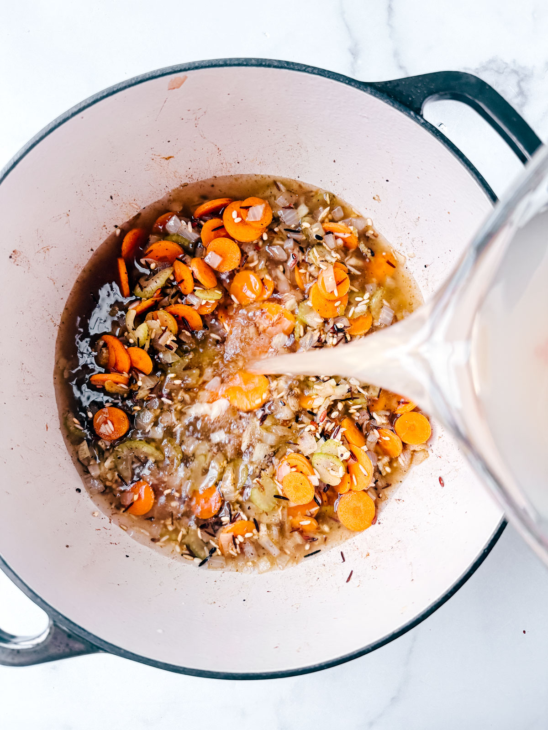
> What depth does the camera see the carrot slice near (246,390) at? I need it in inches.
That's 14.4 in.
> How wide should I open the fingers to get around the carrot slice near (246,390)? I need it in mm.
Close to 24 mm.
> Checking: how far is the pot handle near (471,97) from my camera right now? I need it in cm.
Depth: 29.0 cm.
